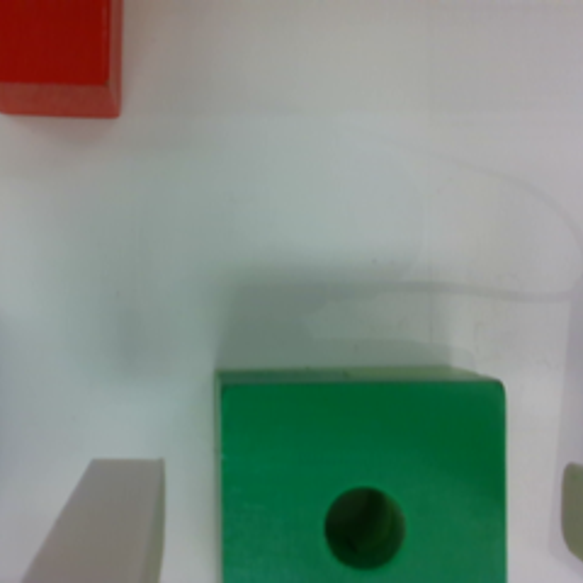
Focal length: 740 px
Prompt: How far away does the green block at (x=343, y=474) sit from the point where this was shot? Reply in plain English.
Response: Maybe 0.16 m.

